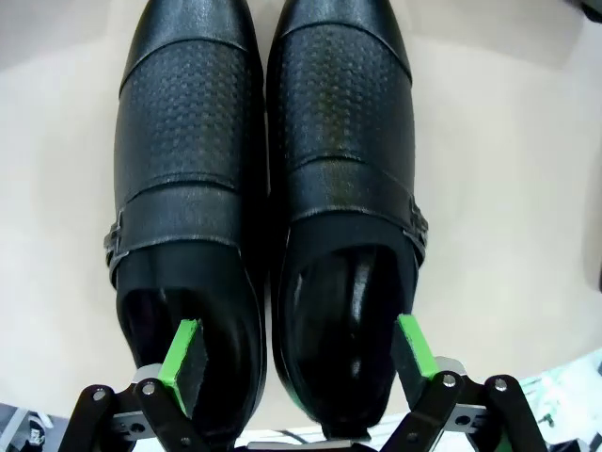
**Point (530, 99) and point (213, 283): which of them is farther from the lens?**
Point (530, 99)

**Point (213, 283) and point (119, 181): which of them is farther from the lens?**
Point (119, 181)

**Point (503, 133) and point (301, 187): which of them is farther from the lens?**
Point (503, 133)

